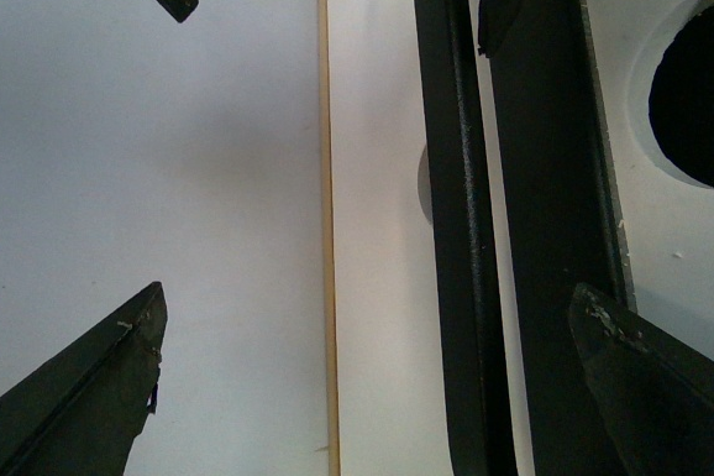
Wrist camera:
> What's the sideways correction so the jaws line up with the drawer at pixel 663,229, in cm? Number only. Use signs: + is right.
6.1
